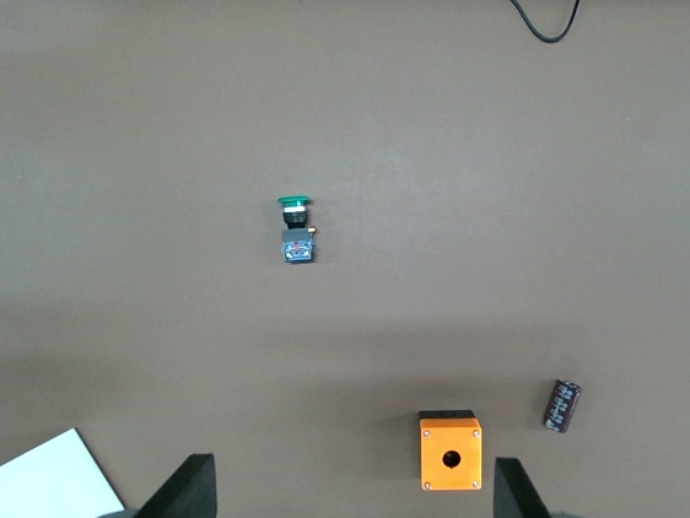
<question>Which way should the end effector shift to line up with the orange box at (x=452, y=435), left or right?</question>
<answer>right</answer>
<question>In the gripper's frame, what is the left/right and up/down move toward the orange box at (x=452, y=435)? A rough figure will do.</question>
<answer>9 centimeters to the right, then 15 centimeters down</answer>
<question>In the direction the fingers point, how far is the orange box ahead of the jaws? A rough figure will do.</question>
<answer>approx. 39 centimeters</answer>
